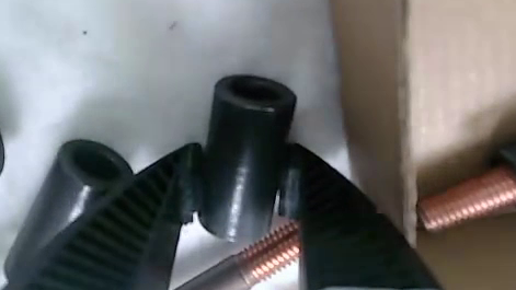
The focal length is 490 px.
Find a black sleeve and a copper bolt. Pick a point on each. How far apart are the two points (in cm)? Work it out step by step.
Black sleeve: pixel (243, 146), depth ≈ 11.7 cm
Copper bolt: pixel (265, 251), depth ≈ 13.7 cm
Difference in the image plane ≈ 3.2 cm
Depth difference = 13.7 - 11.7 = 2.0 cm
Straight-line distance = √(difference in the image plane² + depth difference²) = √(3.2² + 2.0²) = 3.8 cm
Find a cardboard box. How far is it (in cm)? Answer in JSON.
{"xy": [364, 37], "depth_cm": 10.3}
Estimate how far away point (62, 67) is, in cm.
11.8
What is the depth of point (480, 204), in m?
0.131
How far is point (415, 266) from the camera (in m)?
0.088
